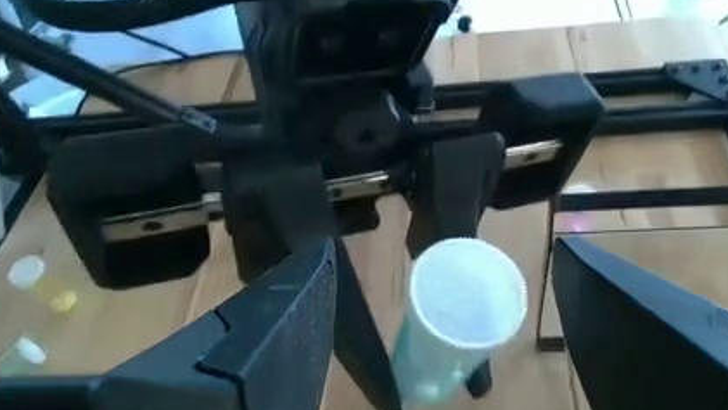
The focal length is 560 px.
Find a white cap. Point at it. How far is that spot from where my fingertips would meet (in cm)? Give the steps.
Where the fingertips would meet: pixel (454, 257), depth ≈ 10.9 cm
White cap: pixel (467, 286), depth ≈ 13.3 cm
Ahead = object depth - fingertip depth = 13.3 - 10.9 = 2.4 cm
Right of the fingertips ≈ 0.5 cm
Down from the fingertips ≈ 1.1 cm
Total distance = √(ahead² + right² + down²) = √(2.4² + 0.5² + 1.1²) = 2.7 cm
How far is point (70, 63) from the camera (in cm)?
51.5
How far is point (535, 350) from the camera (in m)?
0.423
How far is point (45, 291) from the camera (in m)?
0.517
